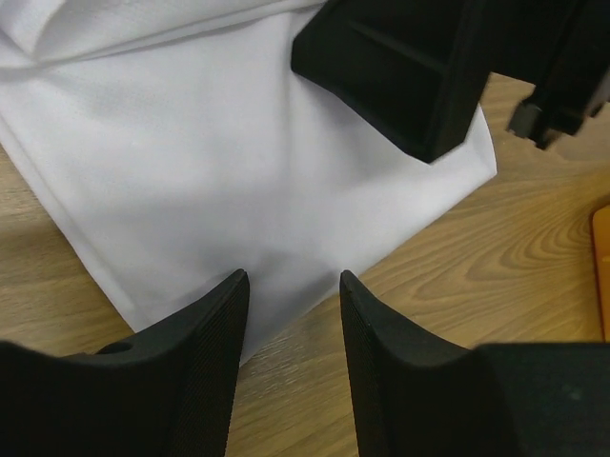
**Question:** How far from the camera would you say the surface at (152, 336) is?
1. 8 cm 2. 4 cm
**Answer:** 1.

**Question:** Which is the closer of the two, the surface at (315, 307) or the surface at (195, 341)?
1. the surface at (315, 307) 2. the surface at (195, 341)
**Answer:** 2.

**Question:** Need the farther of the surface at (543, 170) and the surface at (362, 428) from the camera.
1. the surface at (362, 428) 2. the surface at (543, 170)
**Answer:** 2.

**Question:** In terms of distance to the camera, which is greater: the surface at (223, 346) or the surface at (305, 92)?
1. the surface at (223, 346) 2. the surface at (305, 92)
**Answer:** 2.

